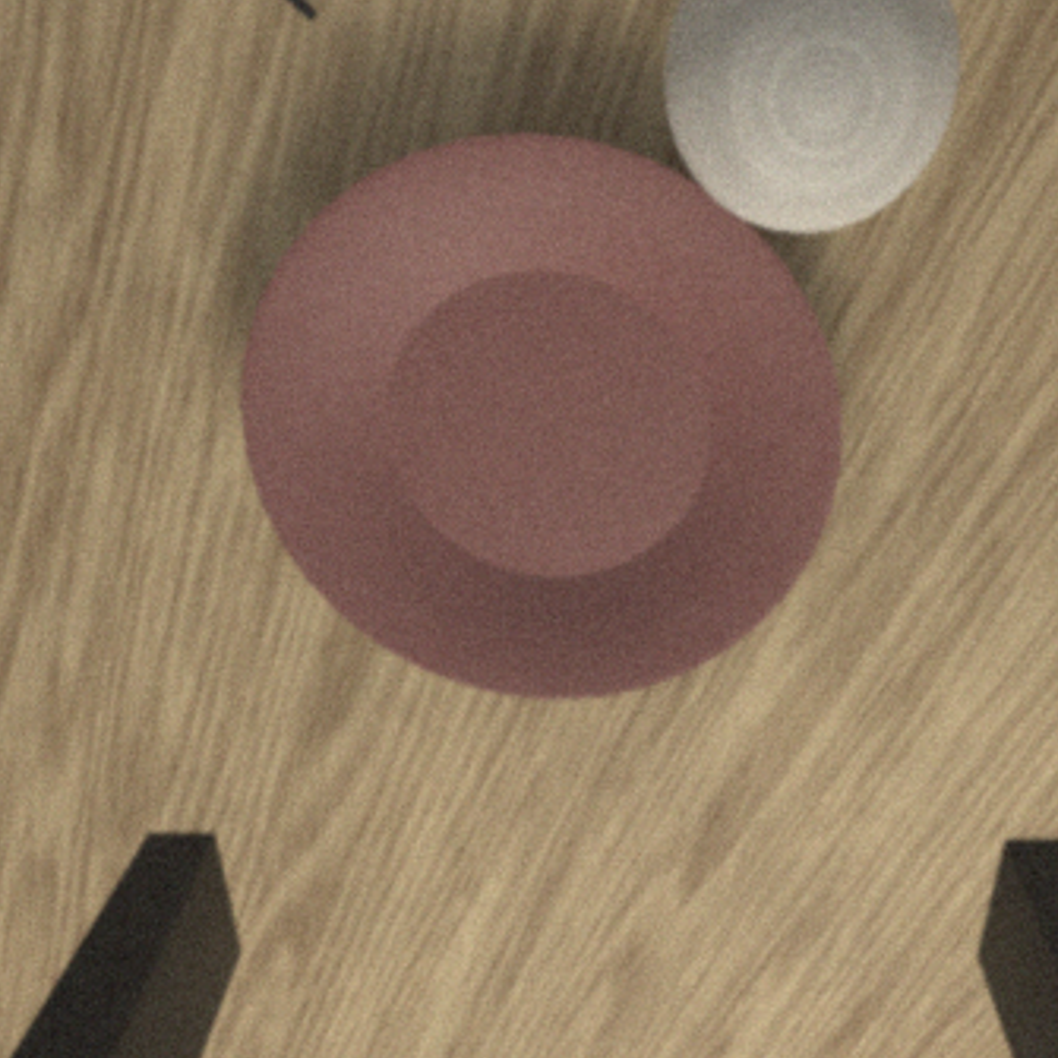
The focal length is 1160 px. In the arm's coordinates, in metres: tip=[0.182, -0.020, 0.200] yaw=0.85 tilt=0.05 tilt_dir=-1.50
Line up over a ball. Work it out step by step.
Ball: pixel (813, 67)
Going straight down, the gripper lands at: (654, 260)
Error right in the image ≈ 0.031 m
Error up in the image ≈ 0.054 m
Image right, in the arm's axes = (cos(yaw), sin(yaw)) = (cos(0.85), sin(0.85)) = (0.660, 0.751)
Image up, in the arm's axes = (-sin(yaw), cos(yaw)) = (-0.751, 0.660)
Move = error right * image right + error up * image up = 0.031 * (0.660, 0.751) + 0.054 * (-0.751, 0.660) = (-0.020, 0.059) m
Goal = tip + move = (0.182, -0.020) + (-0.020, 0.059) = (0.162, 0.039) m
Distance to move = sqrt((-0.020)^2 + 0.059^2) = 0.062 m
Lined up to begin with (within 0.02 m)? 0.062 >= 0.02, so no
